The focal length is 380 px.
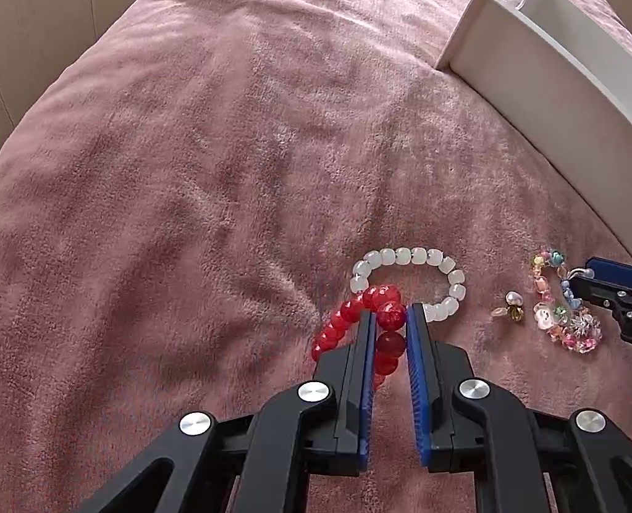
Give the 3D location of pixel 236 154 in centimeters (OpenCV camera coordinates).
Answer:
(-5.0, -6.1, 22.4)

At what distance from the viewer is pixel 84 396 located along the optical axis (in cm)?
15.1

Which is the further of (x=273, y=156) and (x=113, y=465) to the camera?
(x=273, y=156)

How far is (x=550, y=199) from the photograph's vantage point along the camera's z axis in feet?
0.885

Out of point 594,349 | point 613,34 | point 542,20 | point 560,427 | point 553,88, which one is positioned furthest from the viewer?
point 613,34

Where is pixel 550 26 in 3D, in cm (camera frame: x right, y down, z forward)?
(26.7, -27.2, 32.2)

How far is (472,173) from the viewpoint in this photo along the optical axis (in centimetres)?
26.4

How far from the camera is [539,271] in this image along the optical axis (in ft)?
0.769

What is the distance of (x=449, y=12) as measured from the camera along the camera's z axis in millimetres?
370

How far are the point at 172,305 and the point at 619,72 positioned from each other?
1.578 feet

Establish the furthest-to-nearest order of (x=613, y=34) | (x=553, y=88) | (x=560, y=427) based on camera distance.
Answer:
(x=613, y=34), (x=553, y=88), (x=560, y=427)

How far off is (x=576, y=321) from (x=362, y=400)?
231mm

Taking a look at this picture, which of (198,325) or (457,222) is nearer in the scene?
(198,325)

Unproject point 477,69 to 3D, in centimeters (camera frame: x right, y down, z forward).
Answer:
(14.7, -17.5, 29.9)

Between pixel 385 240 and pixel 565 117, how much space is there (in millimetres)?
199

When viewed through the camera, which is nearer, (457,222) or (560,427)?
(560,427)

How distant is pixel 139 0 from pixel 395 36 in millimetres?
286

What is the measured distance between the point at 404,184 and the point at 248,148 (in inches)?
4.16

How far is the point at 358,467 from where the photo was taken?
66mm

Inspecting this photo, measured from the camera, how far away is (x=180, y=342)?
6.98 inches

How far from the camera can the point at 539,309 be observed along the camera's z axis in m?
0.225

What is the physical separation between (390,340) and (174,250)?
12.8cm

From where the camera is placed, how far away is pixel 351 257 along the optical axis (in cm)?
21.8
